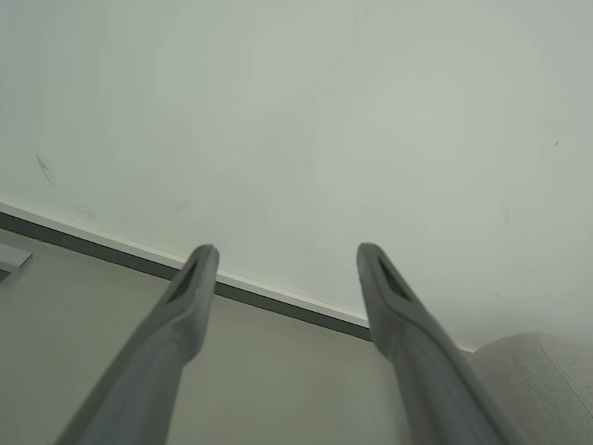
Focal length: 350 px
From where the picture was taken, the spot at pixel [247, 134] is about 62.0 cm away.
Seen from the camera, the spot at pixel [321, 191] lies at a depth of 68.4 cm.
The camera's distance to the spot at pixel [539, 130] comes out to 63.7 cm.
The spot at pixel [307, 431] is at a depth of 62.4 cm.
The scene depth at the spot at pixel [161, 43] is 53.9 cm.
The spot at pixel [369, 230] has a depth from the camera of 73.5 cm.
